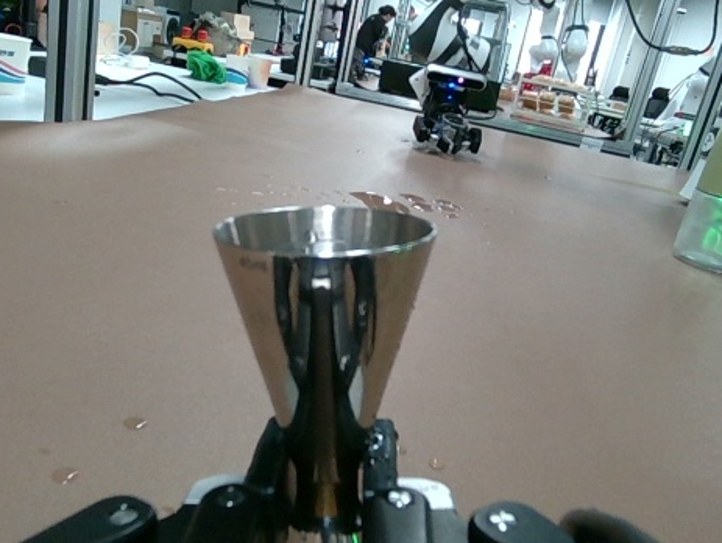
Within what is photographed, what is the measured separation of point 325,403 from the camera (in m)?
0.12

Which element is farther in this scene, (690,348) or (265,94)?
(265,94)

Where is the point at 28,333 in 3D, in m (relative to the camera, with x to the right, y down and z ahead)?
(-0.166, 0.031, 0.303)

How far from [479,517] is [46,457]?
18.1 cm

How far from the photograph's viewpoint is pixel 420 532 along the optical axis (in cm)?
10.9

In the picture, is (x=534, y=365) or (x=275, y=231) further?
(x=534, y=365)

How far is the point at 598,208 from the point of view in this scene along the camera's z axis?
0.92 metres

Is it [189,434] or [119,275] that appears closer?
[189,434]

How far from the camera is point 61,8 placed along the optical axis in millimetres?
651

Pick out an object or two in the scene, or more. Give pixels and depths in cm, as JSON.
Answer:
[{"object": "metal cup", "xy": [325, 280], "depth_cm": 11.2}]

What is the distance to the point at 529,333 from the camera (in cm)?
42.4

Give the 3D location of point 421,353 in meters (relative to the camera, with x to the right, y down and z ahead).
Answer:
(0.037, 0.049, 0.365)

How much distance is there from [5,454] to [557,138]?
7.776 ft

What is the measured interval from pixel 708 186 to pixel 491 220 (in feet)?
0.81

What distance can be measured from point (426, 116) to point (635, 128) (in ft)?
5.01

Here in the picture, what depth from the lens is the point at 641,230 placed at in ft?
2.73

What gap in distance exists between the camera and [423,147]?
115.6 centimetres

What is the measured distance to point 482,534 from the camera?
0.11 metres
